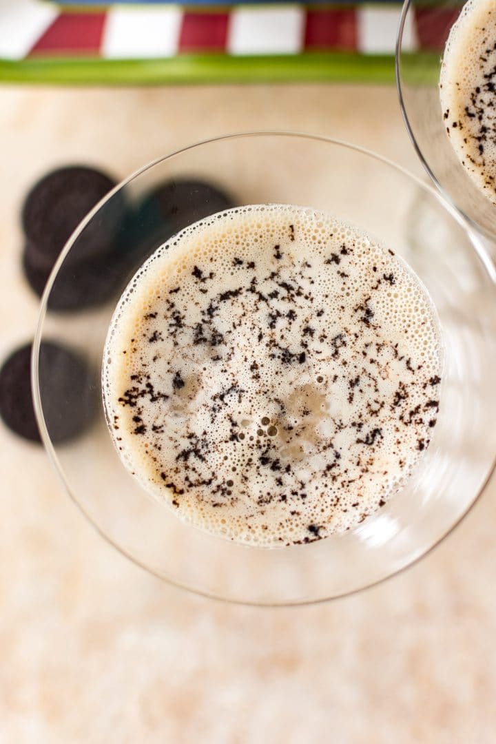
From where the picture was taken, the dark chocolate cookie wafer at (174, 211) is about 45.3 cm away.
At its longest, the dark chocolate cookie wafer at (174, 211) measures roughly 4.4 cm.
